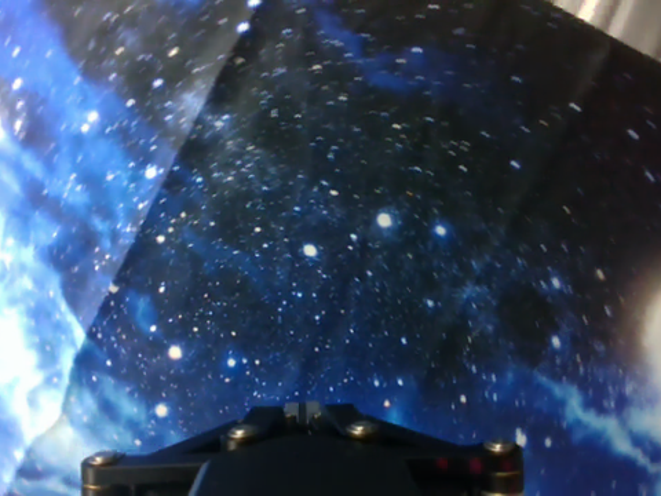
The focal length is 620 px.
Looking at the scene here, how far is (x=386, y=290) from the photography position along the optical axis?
419 mm

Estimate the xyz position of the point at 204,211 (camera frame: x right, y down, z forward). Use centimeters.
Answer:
(-8.4, -2.4, 41.1)

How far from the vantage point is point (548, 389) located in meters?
0.427

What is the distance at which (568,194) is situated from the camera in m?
0.421

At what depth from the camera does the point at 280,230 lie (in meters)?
0.413

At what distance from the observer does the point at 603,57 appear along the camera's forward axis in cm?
41.7

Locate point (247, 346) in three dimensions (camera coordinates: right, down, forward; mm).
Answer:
(-56, 66, 417)

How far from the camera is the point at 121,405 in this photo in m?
0.415

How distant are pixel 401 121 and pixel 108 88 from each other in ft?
0.638

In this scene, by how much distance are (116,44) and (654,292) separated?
394 mm

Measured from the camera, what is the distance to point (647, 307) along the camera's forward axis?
1.402 feet

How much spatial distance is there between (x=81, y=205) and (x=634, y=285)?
1.222 ft

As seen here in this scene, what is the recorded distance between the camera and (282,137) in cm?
41.1

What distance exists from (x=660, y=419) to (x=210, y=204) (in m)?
0.337

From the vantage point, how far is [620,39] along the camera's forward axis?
0.418 meters

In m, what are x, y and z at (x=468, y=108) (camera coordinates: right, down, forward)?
(0.092, -0.093, 0.415)

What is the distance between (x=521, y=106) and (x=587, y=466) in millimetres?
247

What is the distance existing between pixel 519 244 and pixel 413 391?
0.122 m
